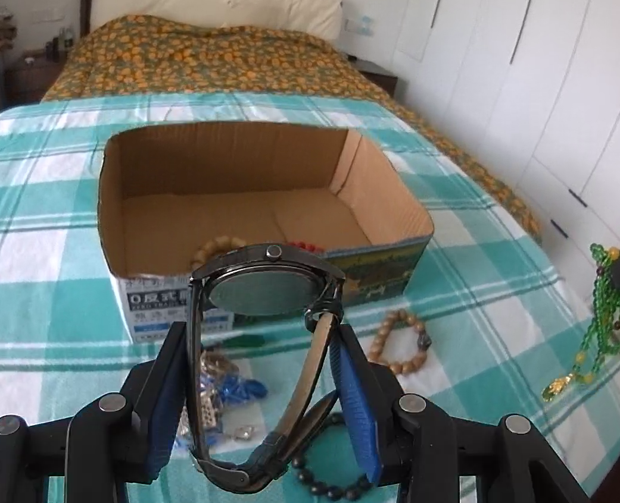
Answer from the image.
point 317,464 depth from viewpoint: 23.5cm
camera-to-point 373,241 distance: 43.0cm
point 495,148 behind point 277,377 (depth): 176.9cm
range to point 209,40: 180.2cm
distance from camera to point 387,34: 260.4cm
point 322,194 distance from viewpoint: 48.6cm
